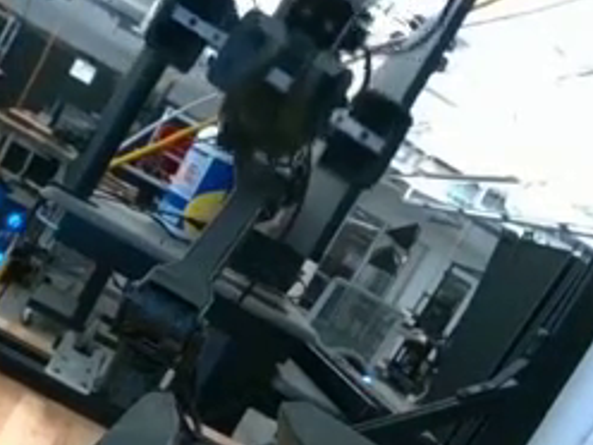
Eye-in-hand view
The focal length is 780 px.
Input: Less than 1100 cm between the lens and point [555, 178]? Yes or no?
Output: yes
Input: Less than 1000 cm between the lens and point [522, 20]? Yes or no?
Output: yes
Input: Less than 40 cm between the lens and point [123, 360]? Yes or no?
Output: no
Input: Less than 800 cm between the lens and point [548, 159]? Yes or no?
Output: yes
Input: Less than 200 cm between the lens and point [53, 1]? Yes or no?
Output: no
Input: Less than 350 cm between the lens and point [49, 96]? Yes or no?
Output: no
